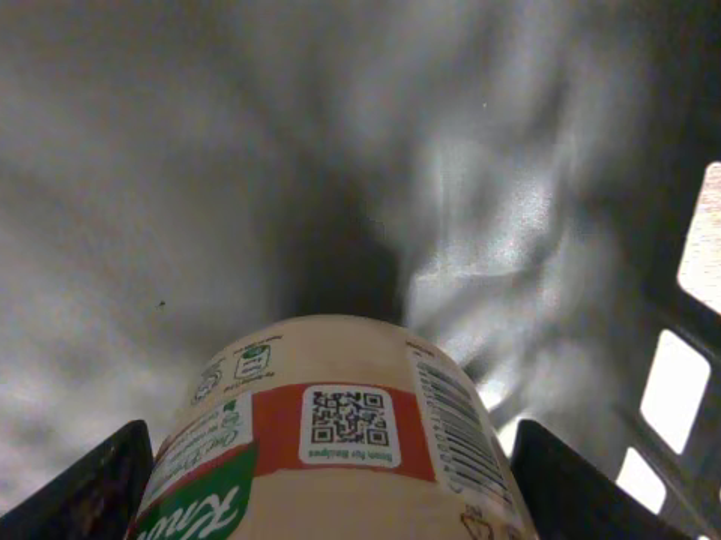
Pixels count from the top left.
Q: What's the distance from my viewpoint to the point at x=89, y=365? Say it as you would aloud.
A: one hundred twenty-four millimetres
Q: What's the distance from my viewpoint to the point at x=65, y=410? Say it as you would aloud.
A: one hundred thirty-one millimetres
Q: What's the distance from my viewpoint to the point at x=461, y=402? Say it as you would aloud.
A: eighty-one millimetres
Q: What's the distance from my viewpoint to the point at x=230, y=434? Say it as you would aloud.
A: sixty-seven millimetres
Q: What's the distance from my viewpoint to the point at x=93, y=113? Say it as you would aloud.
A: ninety-four millimetres
